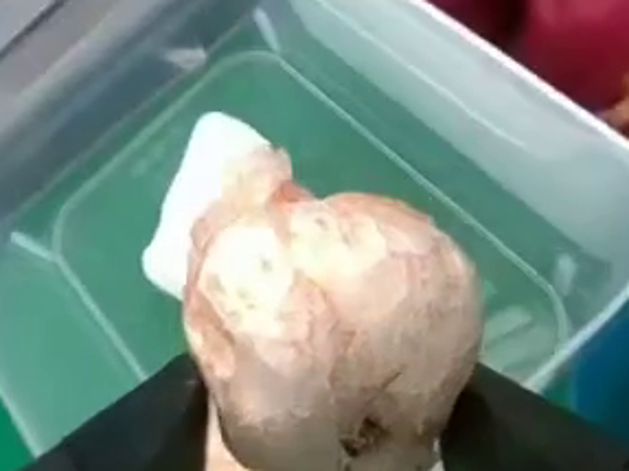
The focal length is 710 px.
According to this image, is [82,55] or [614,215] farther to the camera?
[82,55]

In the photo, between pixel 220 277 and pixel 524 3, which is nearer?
pixel 220 277

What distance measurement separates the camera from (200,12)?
0.268 metres

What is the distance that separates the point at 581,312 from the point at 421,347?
5.63 inches

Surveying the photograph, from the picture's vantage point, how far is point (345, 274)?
0.292ft

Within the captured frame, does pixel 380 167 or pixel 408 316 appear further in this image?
pixel 380 167

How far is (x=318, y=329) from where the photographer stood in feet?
0.282

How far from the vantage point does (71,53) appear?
24.6 centimetres

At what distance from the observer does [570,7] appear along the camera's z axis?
0.601ft

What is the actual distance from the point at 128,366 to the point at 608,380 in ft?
0.509

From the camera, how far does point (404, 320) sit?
0.089 m

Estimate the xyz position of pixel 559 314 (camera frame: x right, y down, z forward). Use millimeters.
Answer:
(73, 24, 218)

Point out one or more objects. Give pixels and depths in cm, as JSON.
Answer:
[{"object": "garlic bulb", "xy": [327, 358], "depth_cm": 8.6}]

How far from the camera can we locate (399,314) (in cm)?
8.9

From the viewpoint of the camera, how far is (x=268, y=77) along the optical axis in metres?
0.284

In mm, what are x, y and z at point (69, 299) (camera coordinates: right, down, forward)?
(-93, 24, 260)

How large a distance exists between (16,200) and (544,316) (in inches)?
7.72
